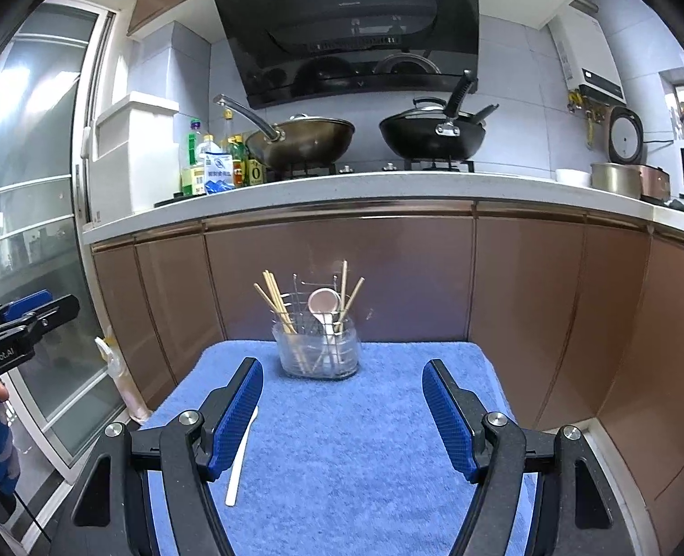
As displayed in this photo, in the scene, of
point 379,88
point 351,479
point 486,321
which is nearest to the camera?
point 351,479

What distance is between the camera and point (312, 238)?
528 mm

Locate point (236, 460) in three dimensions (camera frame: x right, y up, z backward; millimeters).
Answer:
(-141, -241, -294)

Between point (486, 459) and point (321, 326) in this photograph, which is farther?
point (321, 326)

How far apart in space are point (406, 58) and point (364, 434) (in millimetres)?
1081

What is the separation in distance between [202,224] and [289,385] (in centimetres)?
38.7

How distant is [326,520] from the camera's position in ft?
0.70

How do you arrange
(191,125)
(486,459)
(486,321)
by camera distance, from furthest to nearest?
(191,125)
(486,321)
(486,459)

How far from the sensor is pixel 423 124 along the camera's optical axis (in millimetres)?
599

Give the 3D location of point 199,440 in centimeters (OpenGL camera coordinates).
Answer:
(-4.3, -4.8, -6.5)

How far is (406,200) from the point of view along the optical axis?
1.575ft

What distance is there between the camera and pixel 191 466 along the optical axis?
0.169ft

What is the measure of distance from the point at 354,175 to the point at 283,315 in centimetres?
27.6

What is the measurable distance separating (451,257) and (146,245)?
0.72 meters

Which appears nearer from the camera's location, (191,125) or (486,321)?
(486,321)

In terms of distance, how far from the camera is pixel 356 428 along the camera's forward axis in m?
0.35

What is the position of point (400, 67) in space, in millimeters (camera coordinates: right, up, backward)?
(209, 759, -773)

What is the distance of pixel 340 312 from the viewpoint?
469 millimetres

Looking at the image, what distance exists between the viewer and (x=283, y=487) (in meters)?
0.26

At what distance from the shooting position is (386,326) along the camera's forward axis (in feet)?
1.85

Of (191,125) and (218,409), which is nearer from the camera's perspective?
(218,409)

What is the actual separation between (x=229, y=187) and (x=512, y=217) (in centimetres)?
80.0

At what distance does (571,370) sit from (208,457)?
2.745 feet
